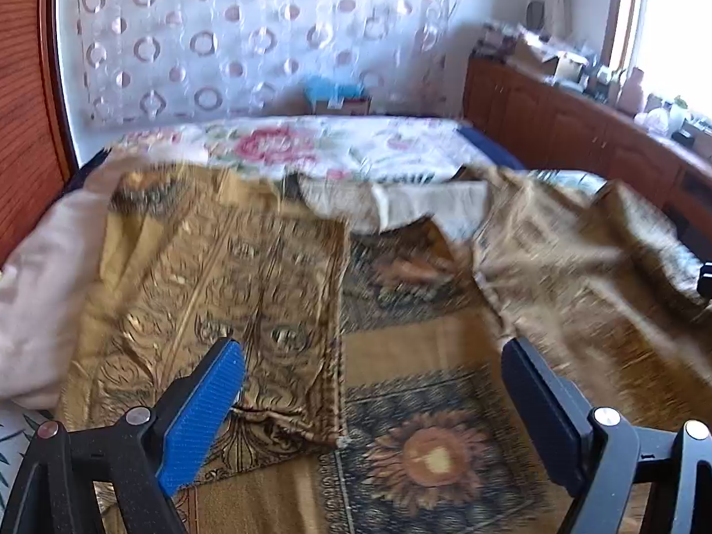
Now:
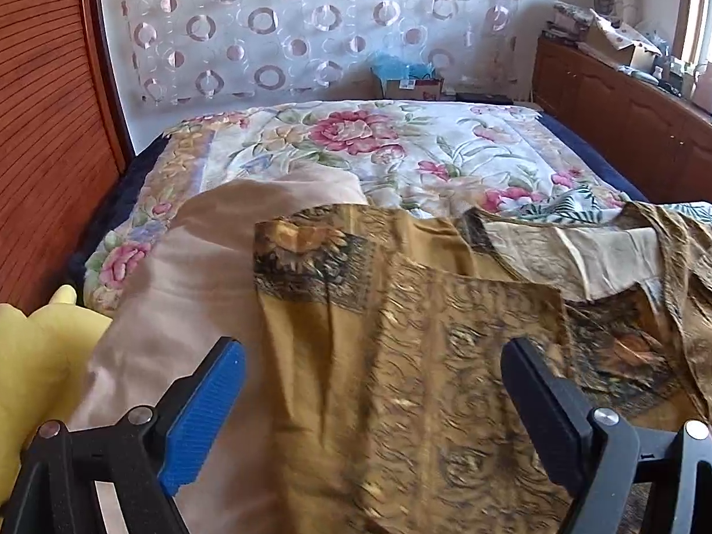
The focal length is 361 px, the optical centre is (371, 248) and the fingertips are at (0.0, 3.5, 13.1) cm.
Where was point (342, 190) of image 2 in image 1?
[186, 156]
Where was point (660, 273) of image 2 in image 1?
[482, 218]
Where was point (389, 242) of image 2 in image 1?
[205, 186]
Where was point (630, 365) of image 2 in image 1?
[408, 280]
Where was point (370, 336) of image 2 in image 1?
[167, 236]
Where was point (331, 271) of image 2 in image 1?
[154, 199]
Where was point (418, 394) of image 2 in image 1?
[193, 277]
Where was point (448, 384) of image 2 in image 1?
[221, 277]
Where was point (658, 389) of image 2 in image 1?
[438, 302]
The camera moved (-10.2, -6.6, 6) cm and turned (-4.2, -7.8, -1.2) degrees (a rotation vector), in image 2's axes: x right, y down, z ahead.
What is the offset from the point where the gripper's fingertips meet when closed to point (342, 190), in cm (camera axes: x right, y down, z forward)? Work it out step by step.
Same point in image 1: (186, 156)
Lens distortion: too large to triangulate
Depth ≈ 23.0 cm
Right of the camera = (x - centre x) × depth / focal length = (342 - 371) × 23.0 / 361 = -1.8 cm
Down from the camera = (y - centre y) × depth / focal length = (190 - 248) × 23.0 / 361 = -3.7 cm
From the fingertips = (right, down, depth) - fingertips = (-1.8, -3.7, 23.0) - (0.0, 3.5, 13.1) = (-1.8, -7.2, 9.9) cm
Is that point where the fingertips would close? no
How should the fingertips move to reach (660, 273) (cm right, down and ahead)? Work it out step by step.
Same point in image 1: (482, 218)
Lens distortion: too large to triangulate
Depth ≈ 22.8 cm
Right of the camera ≈ 24.2 cm
Down from the camera ≈ 2.1 cm
From the fingertips = (right, down, depth) - fingertips = (24.2, 2.1, 22.8) - (0.0, 3.5, 13.1) = (24.2, -1.4, 9.7) cm
Is that point where the fingertips would close? no
